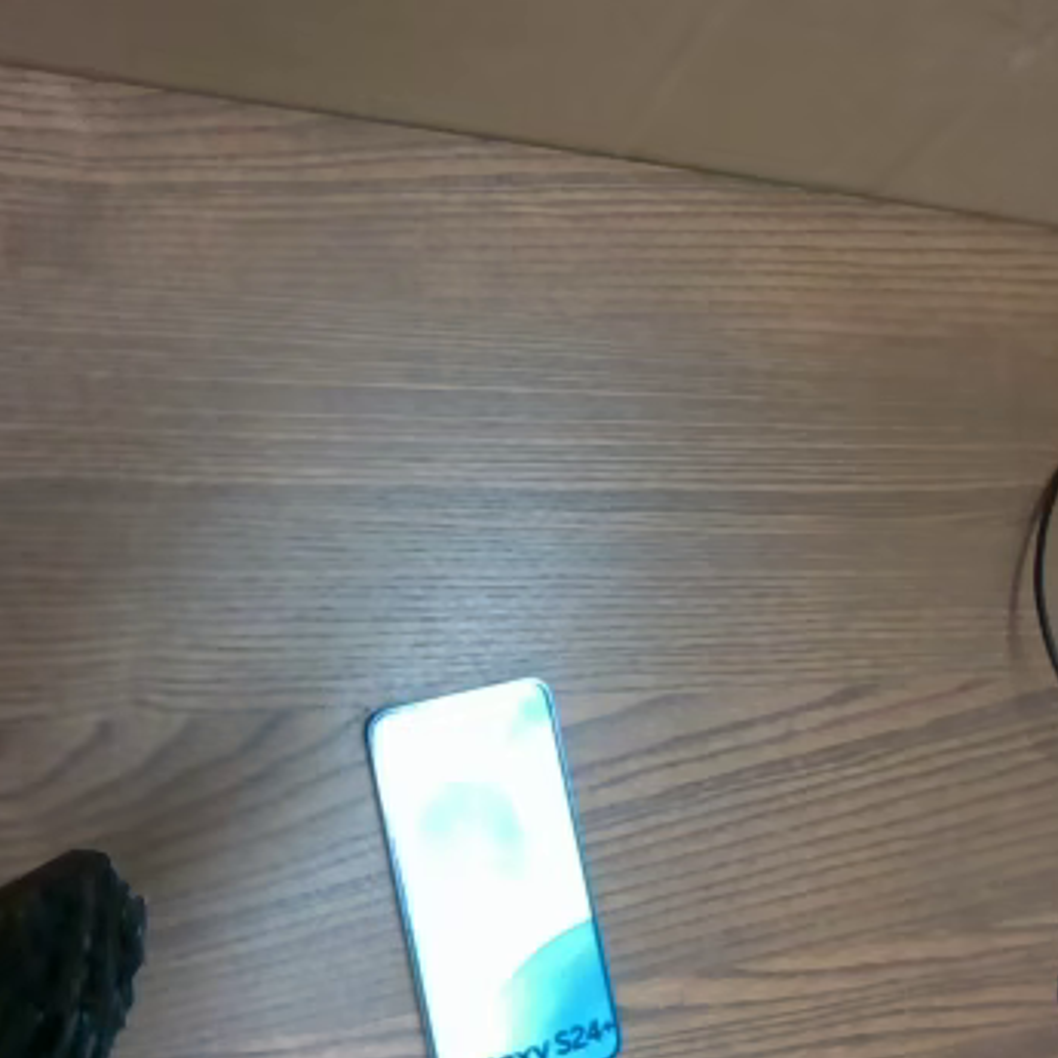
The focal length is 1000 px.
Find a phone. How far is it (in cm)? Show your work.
Position in the image: (510, 973)
Edges: (404, 911), (584, 875)
Size in the image = sqrt((584 - 404)^2 + (911 - 875)^2) = 184 px
True size: about 7.3 cm
Distance = focal length * true size / size in the image = 1000 * 7.3 / 184 = 39.7 cm
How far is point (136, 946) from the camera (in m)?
0.100
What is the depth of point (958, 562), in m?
0.516
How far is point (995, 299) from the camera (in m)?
0.554
